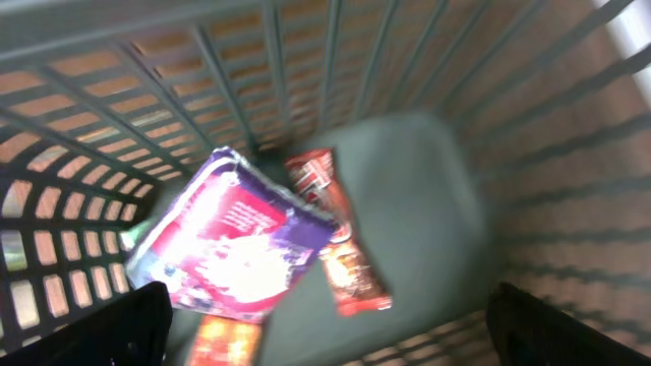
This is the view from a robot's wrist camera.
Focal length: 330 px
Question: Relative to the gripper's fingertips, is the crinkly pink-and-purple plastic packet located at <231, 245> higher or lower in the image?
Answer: higher

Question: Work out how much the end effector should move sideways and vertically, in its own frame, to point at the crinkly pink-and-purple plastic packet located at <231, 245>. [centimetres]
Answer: 7.5cm to the left and 8.5cm down

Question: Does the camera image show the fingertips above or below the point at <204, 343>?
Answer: above

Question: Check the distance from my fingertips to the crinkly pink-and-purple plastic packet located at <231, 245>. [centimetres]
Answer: 18.0cm

